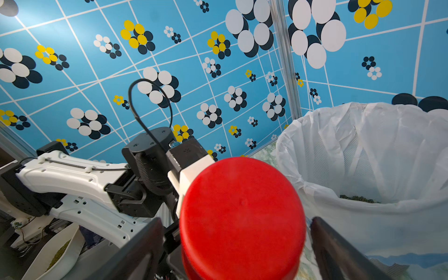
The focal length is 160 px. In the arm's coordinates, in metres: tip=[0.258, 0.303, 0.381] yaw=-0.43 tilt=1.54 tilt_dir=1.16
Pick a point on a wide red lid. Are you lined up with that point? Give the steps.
Wide red lid: at (242, 218)
Spot straight below the gripper: (233, 226)
Gap right in the picture: about 0.012 m
Gap up in the picture: about -0.012 m, ignoring height (the point only appears above the landing spot because of the viewpoint)
Picture right, in the arm's axes = (cos(yaw), sin(yaw)) = (cos(-0.43), sin(-0.43)) = (0.909, -0.417)
Picture up, in the arm's axes = (-sin(yaw), cos(yaw)) = (0.417, 0.909)
Move = gap right * picture right + gap up * picture up = 0.012 * (0.909, -0.417) + (-0.012) * (0.417, 0.909) = (0.006, -0.016) m
New position = tip + move = (0.258, 0.303) + (0.006, -0.016) = (0.264, 0.287) m
Distance to move = sqrt(0.006^2 + (-0.016)^2) = 0.017 m
Lined up (within 0.02 m)? 0.017 < 0.02, so yes
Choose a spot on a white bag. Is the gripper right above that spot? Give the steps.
White bag: at (363, 157)
Spot straight below the gripper: (233, 226)
Gap right in the picture: about 0.235 m
Gap up in the picture: about 0.229 m
Picture right, in the arm's axes = (cos(yaw), sin(yaw)) = (cos(-0.43), sin(-0.43)) = (0.909, -0.417)
Picture up, in the arm's axes = (-sin(yaw), cos(yaw)) = (0.417, 0.909)
Move = gap right * picture right + gap up * picture up = 0.235 * (0.909, -0.417) + 0.229 * (0.417, 0.909) = (0.309, 0.110) m
New position = tip + move = (0.258, 0.303) + (0.309, 0.110) = (0.567, 0.413) m
Distance to move = sqrt(0.309^2 + 0.110^2) = 0.328 m
Lined up (within 0.02 m)? 0.328 >= 0.02, so no
